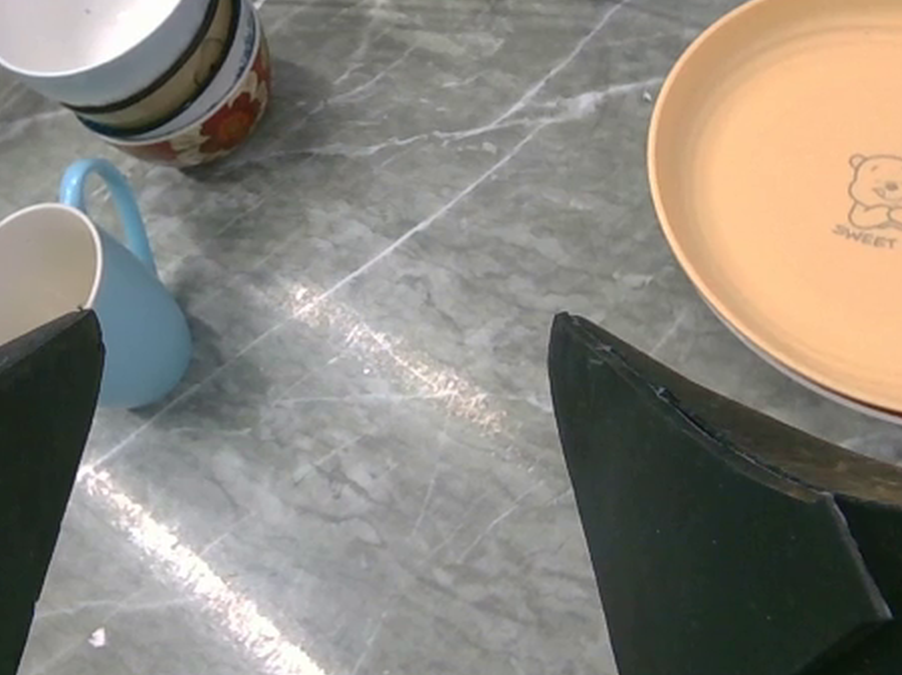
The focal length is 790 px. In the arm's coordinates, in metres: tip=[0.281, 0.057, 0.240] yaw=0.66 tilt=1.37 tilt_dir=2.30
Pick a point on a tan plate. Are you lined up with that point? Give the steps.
Tan plate: at (812, 157)
Going straight down, the gripper lands at: (508, 514)
Gap right in the picture ≈ 0.149 m
Gap up in the picture ≈ 0.138 m
Picture right, in the arm's axes = (cos(yaw), sin(yaw)) = (cos(0.66), sin(0.66)) = (0.790, 0.613)
Picture up, in the arm's axes = (-sin(yaw), cos(yaw)) = (-0.613, 0.790)
Move = gap right * picture right + gap up * picture up = 0.149 * (0.790, 0.613) + 0.138 * (-0.613, 0.790) = (0.033, 0.200) m
Goal = tip + move = (0.281, 0.057) + (0.033, 0.200) = (0.314, 0.257) m
Distance to move = sqrt(0.033^2 + 0.200^2) = 0.203 m
Lined up (within 0.02 m)? 0.203 >= 0.02, so no
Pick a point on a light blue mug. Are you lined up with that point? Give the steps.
Light blue mug: at (45, 264)
Going straight down, the gripper lands at: (508, 514)
Gap right in the picture ≈ -0.205 m
Gap up in the picture ≈ 0.115 m
Picture right, in the arm's axes = (cos(yaw), sin(yaw)) = (cos(0.66), sin(0.66)) = (0.790, 0.613)
Picture up, in the arm's axes = (-sin(yaw), cos(yaw)) = (-0.613, 0.790)
Move = gap right * picture right + gap up * picture up = -0.205 * (0.790, 0.613) + 0.115 * (-0.613, 0.790) = (-0.232, -0.035) m
Goal = tip + move = (0.281, 0.057) + (-0.232, -0.035) = (0.049, 0.022) m
Distance to move = sqrt((-0.232)^2 + (-0.035)^2) = 0.235 m
Lined up (within 0.02 m)? 0.235 >= 0.02, so no
